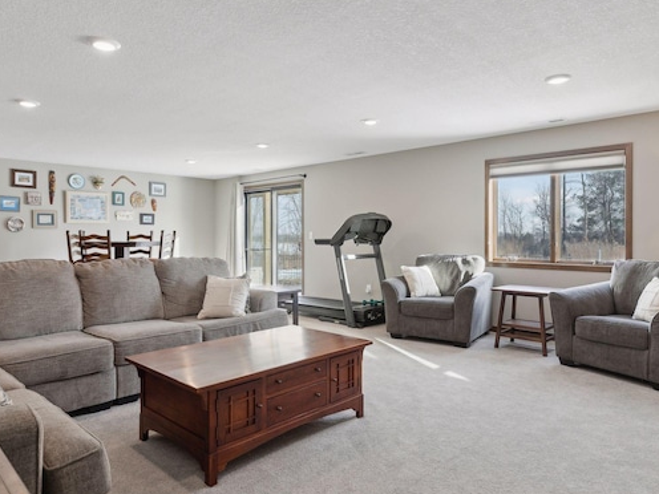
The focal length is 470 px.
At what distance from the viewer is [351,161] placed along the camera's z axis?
7137mm

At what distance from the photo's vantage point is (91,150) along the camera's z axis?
242 inches

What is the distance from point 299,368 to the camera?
8.84 feet

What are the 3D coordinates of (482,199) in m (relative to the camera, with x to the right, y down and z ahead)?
(1.83, -0.57, 5.72)

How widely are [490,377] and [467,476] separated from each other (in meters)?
1.69

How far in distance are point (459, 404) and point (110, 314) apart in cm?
269

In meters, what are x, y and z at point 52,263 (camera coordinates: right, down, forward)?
(-2.12, 0.13, 3.54)

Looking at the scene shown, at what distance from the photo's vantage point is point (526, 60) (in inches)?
124

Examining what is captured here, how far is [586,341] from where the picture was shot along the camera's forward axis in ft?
13.2

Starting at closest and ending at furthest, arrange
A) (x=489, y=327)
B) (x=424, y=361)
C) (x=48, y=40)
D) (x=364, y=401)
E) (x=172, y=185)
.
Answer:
1. (x=48, y=40)
2. (x=364, y=401)
3. (x=424, y=361)
4. (x=489, y=327)
5. (x=172, y=185)

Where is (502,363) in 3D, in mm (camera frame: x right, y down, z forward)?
(1556, 1045, 4319)

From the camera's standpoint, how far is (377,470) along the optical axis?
7.73ft

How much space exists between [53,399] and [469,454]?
8.11ft

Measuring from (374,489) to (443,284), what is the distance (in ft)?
11.8

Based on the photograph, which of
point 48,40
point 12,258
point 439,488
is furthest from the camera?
point 12,258

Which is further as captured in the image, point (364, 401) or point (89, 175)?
point (89, 175)

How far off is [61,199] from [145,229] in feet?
4.75

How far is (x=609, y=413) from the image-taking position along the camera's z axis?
313 cm

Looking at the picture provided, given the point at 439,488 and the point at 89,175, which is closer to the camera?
the point at 439,488

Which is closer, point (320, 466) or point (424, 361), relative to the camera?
point (320, 466)

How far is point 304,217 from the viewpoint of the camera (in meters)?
7.80

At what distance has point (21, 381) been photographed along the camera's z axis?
8.95 ft

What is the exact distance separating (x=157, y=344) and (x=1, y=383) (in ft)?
3.79
